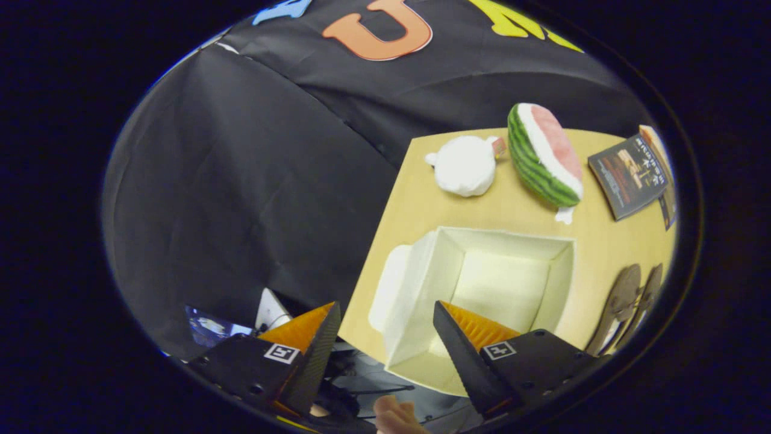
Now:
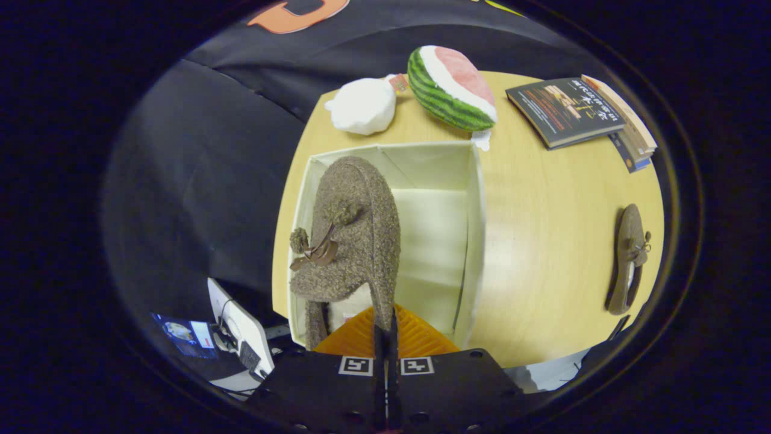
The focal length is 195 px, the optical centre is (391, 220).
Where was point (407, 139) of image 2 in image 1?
[505, 208]
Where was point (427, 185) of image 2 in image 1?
[521, 257]
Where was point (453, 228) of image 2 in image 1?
[532, 295]
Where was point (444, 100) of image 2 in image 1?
[544, 177]
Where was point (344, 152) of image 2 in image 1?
[472, 232]
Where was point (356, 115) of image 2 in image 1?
[464, 179]
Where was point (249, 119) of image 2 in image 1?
[336, 150]
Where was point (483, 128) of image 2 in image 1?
[571, 205]
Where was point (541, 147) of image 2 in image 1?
[609, 219]
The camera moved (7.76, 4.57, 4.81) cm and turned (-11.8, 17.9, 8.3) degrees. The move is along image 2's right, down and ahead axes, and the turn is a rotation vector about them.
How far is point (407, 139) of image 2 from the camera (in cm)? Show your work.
Same point in image 1: (505, 208)
Lens distortion: too large to triangulate
Depth by eye ≈ 36.6 cm
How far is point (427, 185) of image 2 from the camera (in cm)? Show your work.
Same point in image 1: (521, 257)
Lens distortion: too large to triangulate
Depth by eye ≈ 29.6 cm
